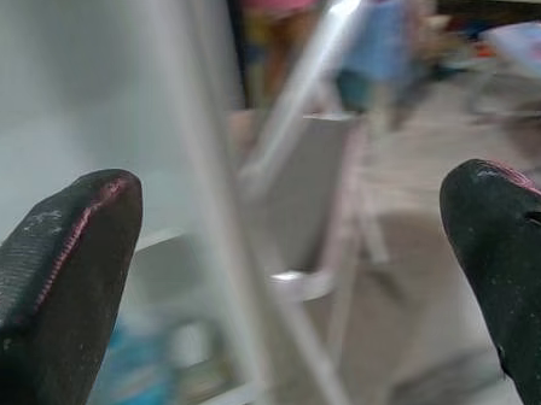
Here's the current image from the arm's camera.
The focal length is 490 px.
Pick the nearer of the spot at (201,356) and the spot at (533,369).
The spot at (533,369).
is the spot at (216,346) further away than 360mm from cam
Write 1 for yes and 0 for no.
1
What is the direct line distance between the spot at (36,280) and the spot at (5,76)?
Around 314mm.
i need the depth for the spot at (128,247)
Around 94mm.
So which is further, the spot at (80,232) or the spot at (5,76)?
The spot at (5,76).
